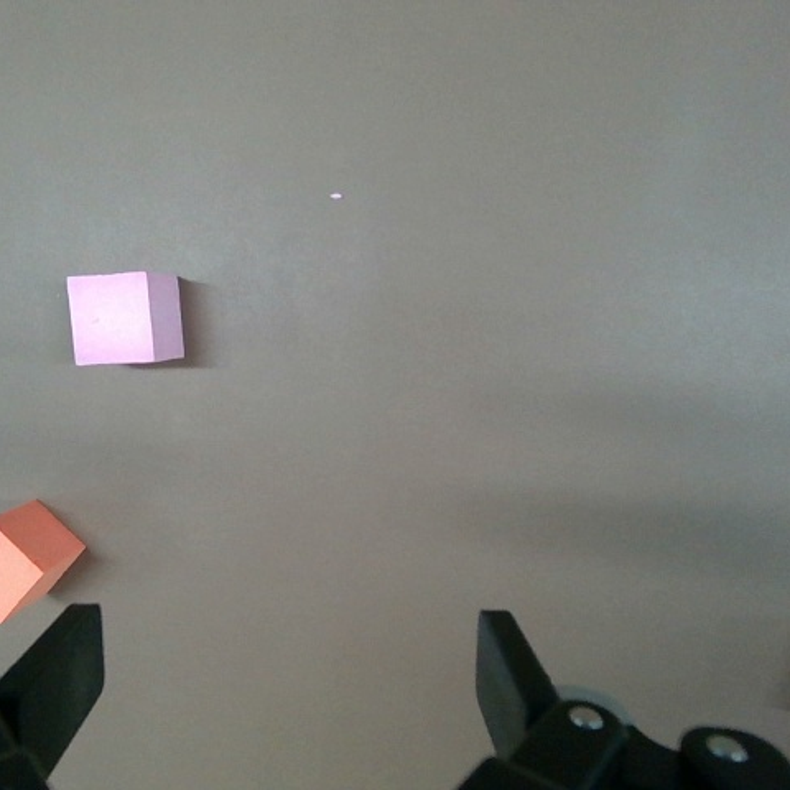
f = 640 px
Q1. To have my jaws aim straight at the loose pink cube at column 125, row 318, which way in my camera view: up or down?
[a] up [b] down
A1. [a]

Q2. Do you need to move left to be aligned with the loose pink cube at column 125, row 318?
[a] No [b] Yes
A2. [b]

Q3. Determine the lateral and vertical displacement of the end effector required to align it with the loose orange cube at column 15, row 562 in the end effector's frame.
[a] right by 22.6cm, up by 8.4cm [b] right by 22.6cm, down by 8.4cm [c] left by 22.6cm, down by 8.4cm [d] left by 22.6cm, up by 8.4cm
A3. [c]

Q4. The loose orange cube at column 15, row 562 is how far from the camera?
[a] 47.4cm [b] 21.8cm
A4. [a]

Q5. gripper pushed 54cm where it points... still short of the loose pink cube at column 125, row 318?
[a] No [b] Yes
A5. [a]

